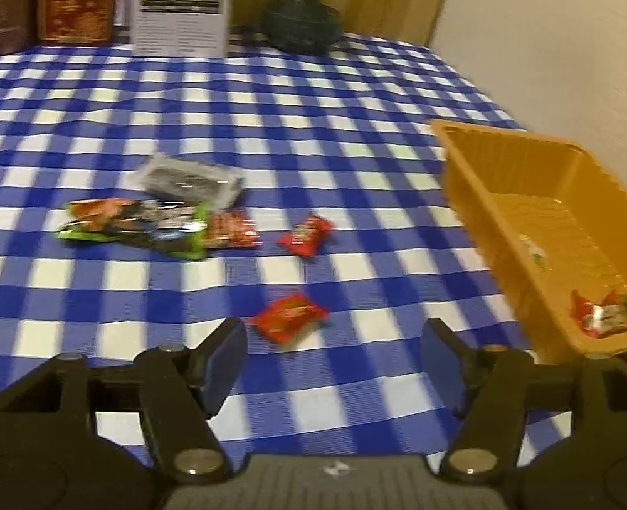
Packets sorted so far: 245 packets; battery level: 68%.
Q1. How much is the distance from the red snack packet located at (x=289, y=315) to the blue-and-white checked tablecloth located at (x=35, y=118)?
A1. Roughly 357mm in a straight line.

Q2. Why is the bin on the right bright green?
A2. It isn't green; it's orange.

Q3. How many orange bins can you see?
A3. Just one.

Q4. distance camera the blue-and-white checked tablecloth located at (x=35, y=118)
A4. That's 417mm.

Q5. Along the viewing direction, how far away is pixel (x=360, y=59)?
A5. 688mm, roughly.

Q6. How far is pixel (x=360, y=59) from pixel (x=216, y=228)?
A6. 475mm or so.

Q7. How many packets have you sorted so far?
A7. I have sorted 245 packets so far.

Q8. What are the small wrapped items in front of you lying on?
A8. A checked tablecloth.

